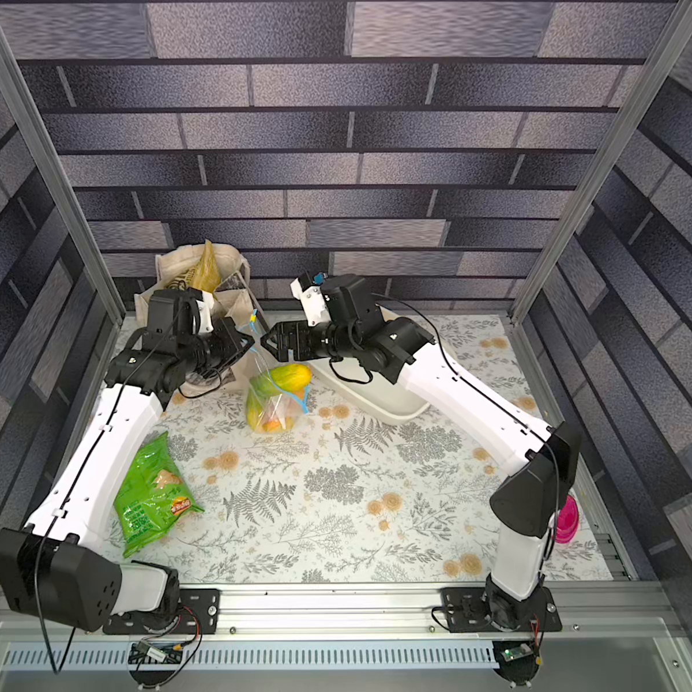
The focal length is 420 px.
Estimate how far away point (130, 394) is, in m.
0.50
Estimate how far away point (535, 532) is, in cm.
49.7
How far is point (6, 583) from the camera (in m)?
0.41
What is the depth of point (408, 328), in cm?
57.0
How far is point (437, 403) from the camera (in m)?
0.54
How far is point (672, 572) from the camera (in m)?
0.76
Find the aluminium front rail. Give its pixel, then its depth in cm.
(619, 638), 76.3 cm
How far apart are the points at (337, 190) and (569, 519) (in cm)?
82.8
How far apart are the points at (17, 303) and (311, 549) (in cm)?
75.8
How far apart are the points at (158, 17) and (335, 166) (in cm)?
42.6
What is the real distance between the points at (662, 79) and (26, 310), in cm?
130.4
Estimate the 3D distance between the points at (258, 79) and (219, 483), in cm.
82.7
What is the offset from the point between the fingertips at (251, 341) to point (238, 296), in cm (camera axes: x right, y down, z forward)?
-3.8, -9.5, 9.6
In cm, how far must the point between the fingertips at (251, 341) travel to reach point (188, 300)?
20.1
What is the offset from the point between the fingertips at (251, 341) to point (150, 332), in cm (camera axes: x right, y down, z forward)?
-11.7, -0.7, -19.5
